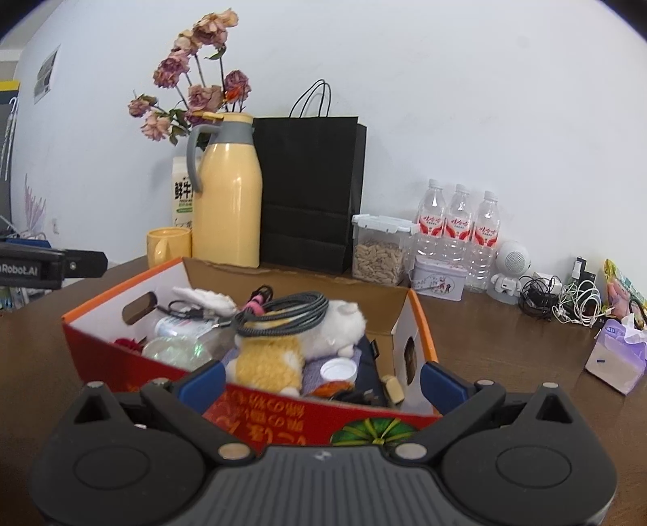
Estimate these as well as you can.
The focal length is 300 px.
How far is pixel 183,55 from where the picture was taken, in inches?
17 inches.
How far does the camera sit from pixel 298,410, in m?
0.17 metres.
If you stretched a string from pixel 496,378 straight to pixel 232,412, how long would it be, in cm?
30 centimetres.
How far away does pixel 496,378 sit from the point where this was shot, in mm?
315 millimetres.
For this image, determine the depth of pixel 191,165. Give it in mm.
454 millimetres.
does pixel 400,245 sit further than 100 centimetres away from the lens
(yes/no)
No.
